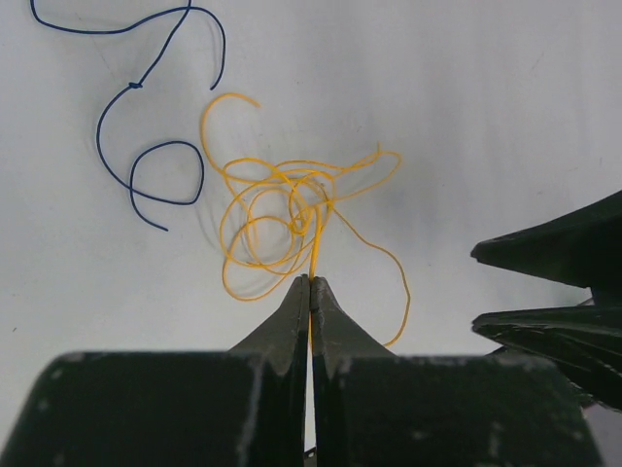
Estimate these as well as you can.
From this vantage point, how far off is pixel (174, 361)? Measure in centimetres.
3.4
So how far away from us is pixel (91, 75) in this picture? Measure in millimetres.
261
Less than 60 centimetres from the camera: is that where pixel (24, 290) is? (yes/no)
yes
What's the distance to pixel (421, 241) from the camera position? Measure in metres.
0.382
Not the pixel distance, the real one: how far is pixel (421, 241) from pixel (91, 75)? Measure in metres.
0.312
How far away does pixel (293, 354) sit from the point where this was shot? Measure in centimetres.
7.4
